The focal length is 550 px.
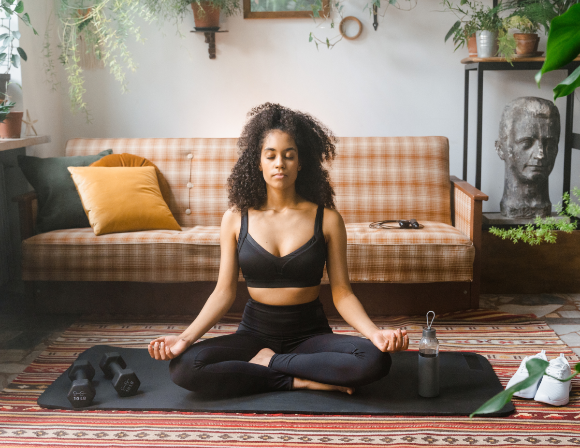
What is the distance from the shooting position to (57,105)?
3400 mm

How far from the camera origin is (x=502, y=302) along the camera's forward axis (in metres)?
2.82

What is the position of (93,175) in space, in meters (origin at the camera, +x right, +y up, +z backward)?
(-0.97, 0.24, -2.70)

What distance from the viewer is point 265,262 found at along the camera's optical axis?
180 centimetres

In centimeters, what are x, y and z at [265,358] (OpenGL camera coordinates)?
(-8, -44, -180)

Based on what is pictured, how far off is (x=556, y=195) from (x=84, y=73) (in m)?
3.03

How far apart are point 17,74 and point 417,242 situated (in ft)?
7.42

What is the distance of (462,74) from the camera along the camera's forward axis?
338 cm

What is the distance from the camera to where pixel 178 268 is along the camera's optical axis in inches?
99.3

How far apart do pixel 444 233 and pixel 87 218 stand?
1.76 m

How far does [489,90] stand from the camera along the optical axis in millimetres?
3381

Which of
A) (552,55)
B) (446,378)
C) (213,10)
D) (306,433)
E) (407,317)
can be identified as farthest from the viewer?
(213,10)

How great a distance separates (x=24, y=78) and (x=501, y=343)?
2.75m

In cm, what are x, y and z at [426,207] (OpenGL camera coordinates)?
(73, 9, -293)

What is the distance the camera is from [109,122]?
11.4 feet

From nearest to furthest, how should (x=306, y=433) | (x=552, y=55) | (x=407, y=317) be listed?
1. (x=552, y=55)
2. (x=306, y=433)
3. (x=407, y=317)

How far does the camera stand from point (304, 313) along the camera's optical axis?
184 centimetres

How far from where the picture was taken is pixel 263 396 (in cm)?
179

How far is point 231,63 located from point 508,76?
170cm

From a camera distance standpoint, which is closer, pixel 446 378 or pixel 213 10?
pixel 446 378

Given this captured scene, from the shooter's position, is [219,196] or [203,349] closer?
[203,349]

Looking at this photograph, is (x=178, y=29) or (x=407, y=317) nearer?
(x=407, y=317)

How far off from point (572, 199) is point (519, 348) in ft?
5.19
